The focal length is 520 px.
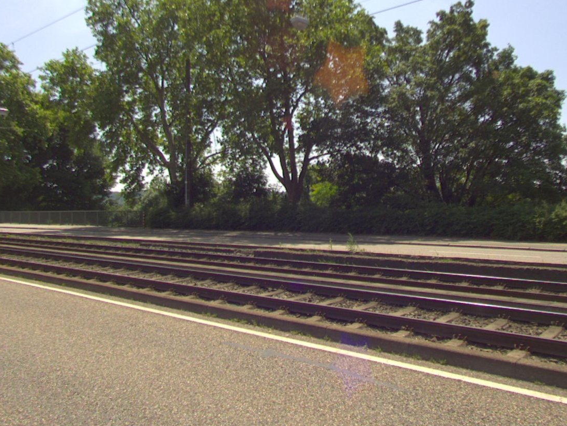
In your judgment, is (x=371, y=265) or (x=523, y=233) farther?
(x=523, y=233)

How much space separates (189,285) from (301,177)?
21244mm

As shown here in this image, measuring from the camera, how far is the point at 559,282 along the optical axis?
9.98 meters

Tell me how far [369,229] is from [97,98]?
75.9 feet

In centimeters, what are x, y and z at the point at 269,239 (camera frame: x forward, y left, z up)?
(2666, 73, -130)

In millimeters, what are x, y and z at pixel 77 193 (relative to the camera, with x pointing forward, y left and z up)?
(68323, 27263, 2466)

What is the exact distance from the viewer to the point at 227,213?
3158 cm

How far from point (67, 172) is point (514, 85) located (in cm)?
6171

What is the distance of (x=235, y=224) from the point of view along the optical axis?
101 ft

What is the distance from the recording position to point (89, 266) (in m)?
14.6

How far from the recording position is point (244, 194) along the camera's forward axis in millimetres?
34006

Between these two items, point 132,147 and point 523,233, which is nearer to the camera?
point 523,233

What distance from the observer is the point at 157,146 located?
145ft

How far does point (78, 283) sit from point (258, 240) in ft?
47.9

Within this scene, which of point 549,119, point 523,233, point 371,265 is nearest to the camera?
point 371,265

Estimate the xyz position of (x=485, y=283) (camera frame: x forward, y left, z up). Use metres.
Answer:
(10.90, -4.26, -1.45)

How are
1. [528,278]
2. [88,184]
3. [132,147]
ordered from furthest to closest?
[88,184]
[132,147]
[528,278]

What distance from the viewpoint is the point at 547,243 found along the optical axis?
2010cm

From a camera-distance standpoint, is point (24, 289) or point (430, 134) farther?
point (430, 134)

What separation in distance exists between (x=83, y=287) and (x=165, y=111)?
28631 millimetres

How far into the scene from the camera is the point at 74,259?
18055 millimetres

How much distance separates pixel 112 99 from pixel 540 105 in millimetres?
25047

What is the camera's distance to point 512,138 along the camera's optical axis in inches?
877
